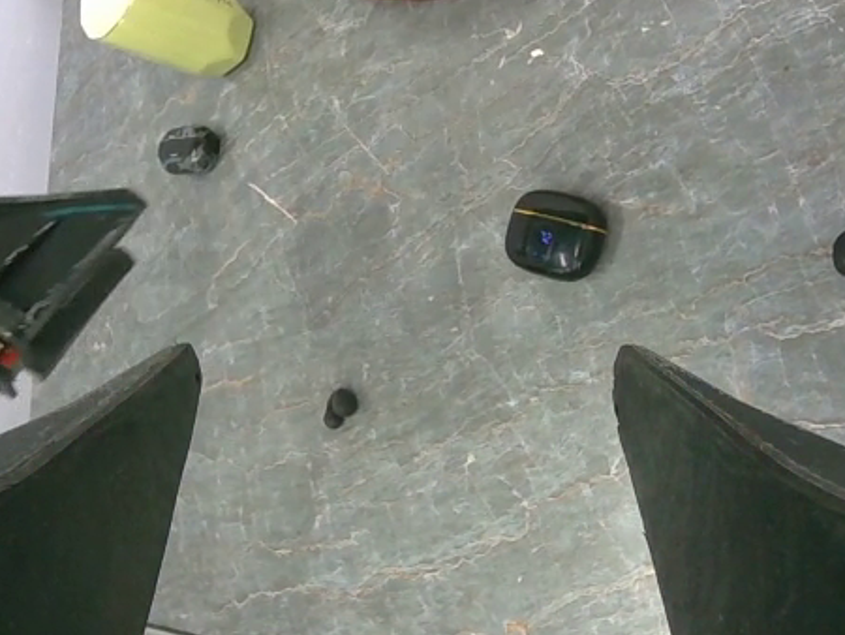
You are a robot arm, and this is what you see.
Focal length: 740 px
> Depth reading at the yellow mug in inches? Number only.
20.5
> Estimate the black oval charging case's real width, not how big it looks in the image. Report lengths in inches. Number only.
2.0
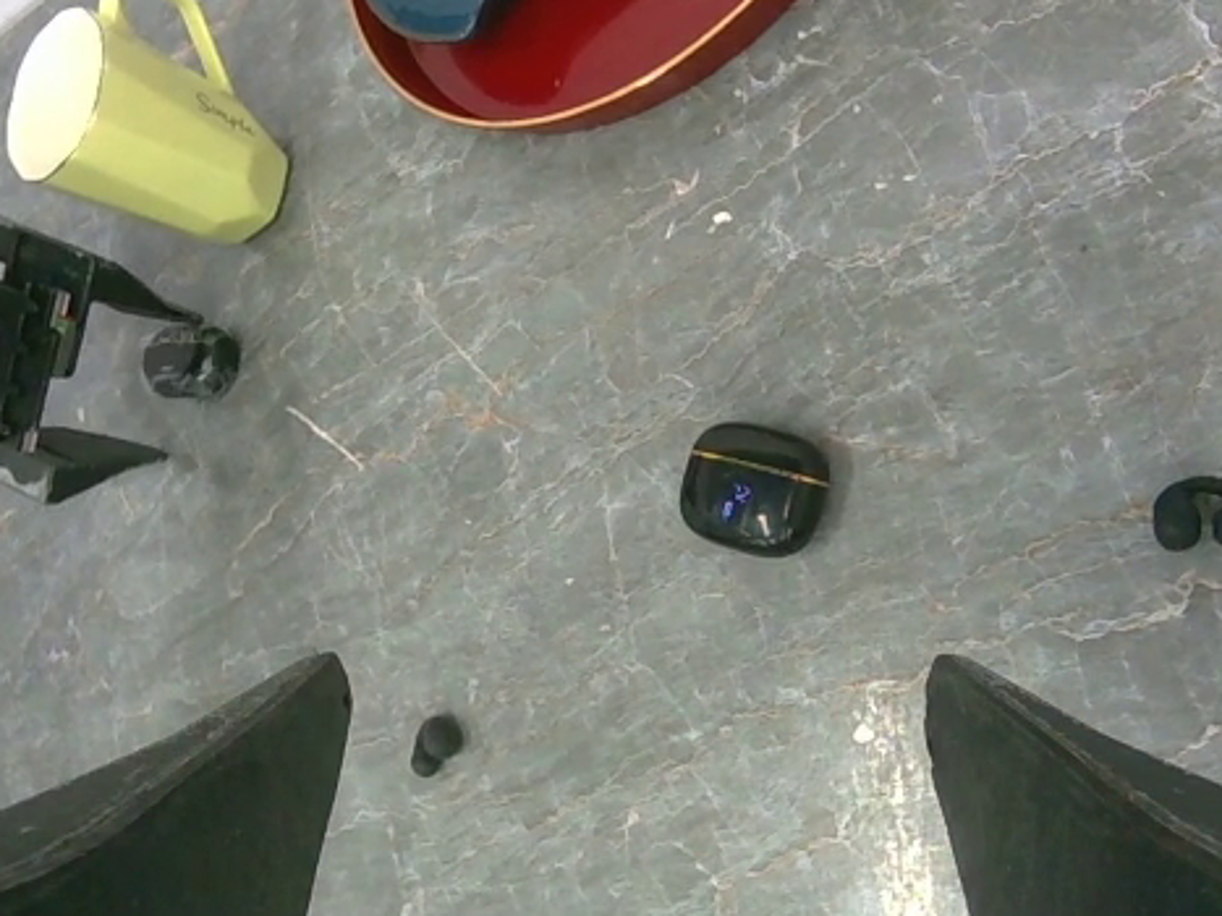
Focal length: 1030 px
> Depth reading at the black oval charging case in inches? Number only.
13.9
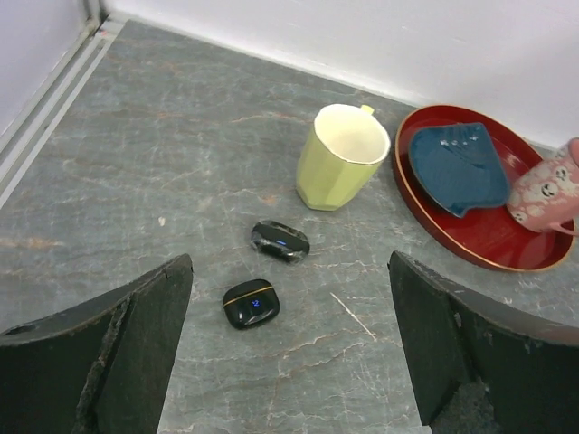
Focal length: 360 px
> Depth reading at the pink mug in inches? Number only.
18.8
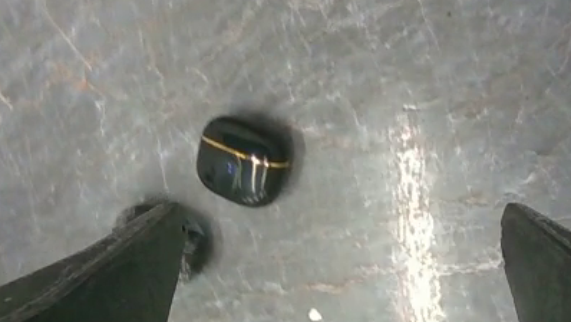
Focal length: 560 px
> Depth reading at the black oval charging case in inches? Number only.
11.4
